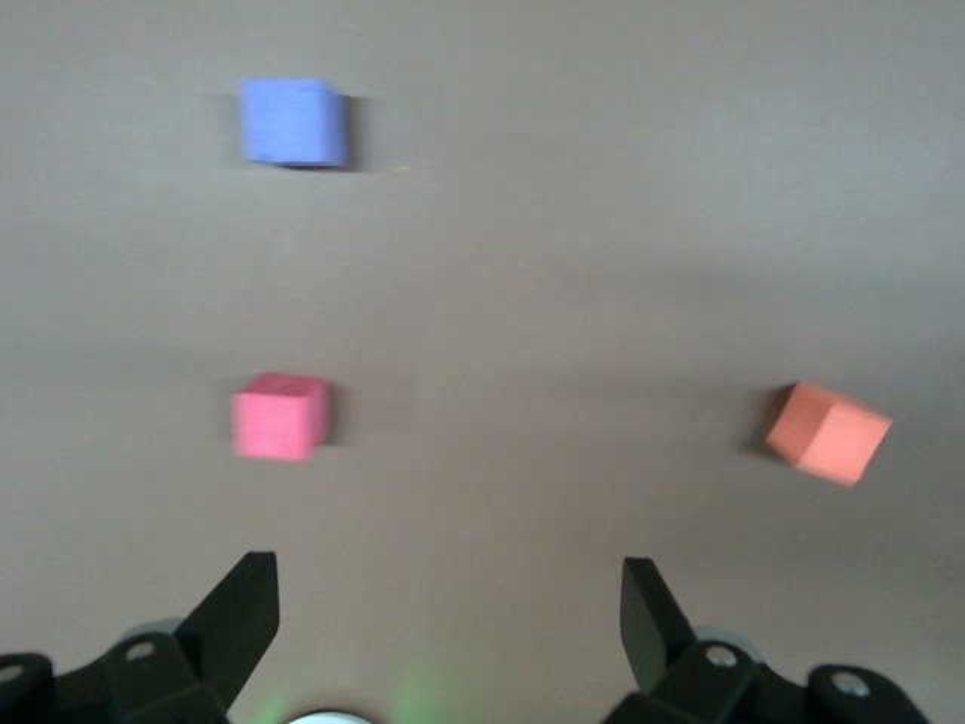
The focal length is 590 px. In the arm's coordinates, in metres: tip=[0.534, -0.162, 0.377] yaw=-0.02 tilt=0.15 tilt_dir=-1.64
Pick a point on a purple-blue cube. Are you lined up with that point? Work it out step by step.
Purple-blue cube: at (293, 116)
Where the gripper would land: (478, 336)
Error right in the picture ≈ -0.134 m
Error up in the picture ≈ 0.183 m
Picture right, in the arm's axes = (cos(yaw), sin(yaw)) = (cos(-0.02), sin(-0.02)) = (1.000, -0.020)
Picture up, in the arm's axes = (-sin(yaw), cos(yaw)) = (0.020, 1.000)
Move = error right * picture right + error up * picture up = -0.134 * (1.000, -0.020) + 0.183 * (0.020, 1.000) = (-0.130, 0.186) m
New position = tip + move = (0.534, -0.162) + (-0.130, 0.186) = (0.404, 0.024) m
Length of the move = sqrt((-0.130)^2 + 0.186^2) = 0.227 m
Lined up (within 0.02 m)? 0.227 >= 0.02, so no
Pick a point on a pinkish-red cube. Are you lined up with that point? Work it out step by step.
Pinkish-red cube: at (279, 408)
Where the gripper would land: (478, 336)
Error right in the picture ≈ -0.171 m
Error up in the picture ≈ -0.048 m
Picture right, in the arm's axes = (cos(yaw), sin(yaw)) = (cos(-0.02), sin(-0.02)) = (1.000, -0.020)
Picture up, in the arm's axes = (-sin(yaw), cos(yaw)) = (0.020, 1.000)
Move = error right * picture right + error up * picture up = -0.171 * (1.000, -0.020) + (-0.048) * (0.020, 1.000) = (-0.172, -0.045) m
New position = tip + move = (0.534, -0.162) + (-0.172, -0.045) = (0.362, -0.207) m
Length of the move = sqrt((-0.172)^2 + (-0.045)^2) = 0.178 m
Lined up (within 0.02 m)? 0.178 >= 0.02, so no
